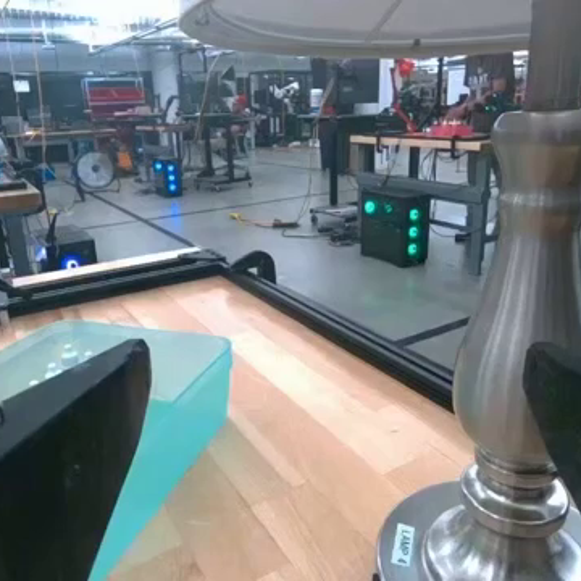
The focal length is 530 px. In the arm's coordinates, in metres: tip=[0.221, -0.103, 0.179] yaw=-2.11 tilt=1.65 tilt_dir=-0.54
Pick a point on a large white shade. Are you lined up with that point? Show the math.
Large white shade: at (284, 26)
Spot straight below the gripper: below the picture
Offset right in the picture ≈ -0.008 m
Offset up in the picture ≈ 0.165 m
Picture right, in the arm's axes = (cos(yaw), sin(yaw)) = (cos(-2.11), sin(-2.11)) = (-0.513, -0.858)
Picture up, in the arm's axes = (-sin(yaw), cos(yaw)) = (0.858, -0.513)
Move = offset right × picture right + offset up × picture up = -0.008 × (-0.513, -0.858) + 0.165 × (0.858, -0.513) = (0.146, -0.078) m
Goal = tip + move = (0.221, -0.103) + (0.146, -0.078) = (0.367, -0.181) m
Distance to move = √(0.146² + (-0.078)²) = 0.166 m
Lined up (within 0.02 m)? 0.166 ≥ 0.02, so no
